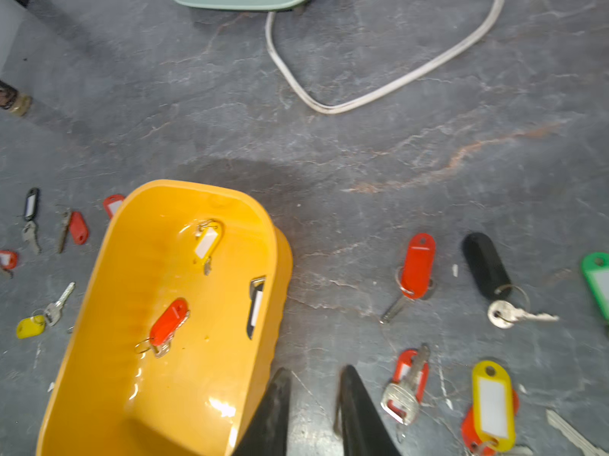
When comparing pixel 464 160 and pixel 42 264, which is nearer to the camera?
pixel 464 160

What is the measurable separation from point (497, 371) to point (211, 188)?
24.2cm

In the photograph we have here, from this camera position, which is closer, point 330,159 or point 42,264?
point 330,159

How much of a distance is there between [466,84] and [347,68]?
11.5cm

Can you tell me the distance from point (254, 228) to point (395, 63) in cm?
20.6

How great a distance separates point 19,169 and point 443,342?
0.612 meters

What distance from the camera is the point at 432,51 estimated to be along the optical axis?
238mm

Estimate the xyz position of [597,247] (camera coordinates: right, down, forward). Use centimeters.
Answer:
(20.5, 1.3, 17.0)

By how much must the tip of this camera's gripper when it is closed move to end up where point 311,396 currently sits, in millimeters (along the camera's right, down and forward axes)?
(1, 79, 115)

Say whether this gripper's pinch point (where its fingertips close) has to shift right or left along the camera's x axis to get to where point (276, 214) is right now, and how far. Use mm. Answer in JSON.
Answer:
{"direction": "left", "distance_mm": 33}

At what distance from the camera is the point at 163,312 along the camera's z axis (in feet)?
0.886

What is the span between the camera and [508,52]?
215mm

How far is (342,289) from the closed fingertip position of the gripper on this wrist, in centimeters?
12.8

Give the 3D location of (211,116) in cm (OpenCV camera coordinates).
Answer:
(-11.1, -12.5, 31.1)

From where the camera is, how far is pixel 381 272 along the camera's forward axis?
0.699 feet

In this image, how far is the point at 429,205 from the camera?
0.694 ft

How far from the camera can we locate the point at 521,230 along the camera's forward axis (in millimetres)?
187

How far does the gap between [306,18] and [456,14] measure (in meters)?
0.159

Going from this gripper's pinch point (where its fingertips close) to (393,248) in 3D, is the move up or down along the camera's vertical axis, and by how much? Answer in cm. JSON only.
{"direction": "up", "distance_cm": 3.4}

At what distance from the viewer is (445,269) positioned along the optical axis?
19.8 centimetres

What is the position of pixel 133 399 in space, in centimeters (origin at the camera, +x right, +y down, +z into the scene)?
(-16.7, 15.7, 25.9)

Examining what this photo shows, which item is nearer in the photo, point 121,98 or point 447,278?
point 447,278

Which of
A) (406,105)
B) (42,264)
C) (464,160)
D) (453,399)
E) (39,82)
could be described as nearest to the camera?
(453,399)

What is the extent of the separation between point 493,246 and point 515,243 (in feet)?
0.052

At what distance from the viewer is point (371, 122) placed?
24.4cm

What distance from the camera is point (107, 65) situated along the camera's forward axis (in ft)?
1.310

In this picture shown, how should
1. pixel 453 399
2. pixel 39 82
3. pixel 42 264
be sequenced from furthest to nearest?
pixel 39 82
pixel 42 264
pixel 453 399
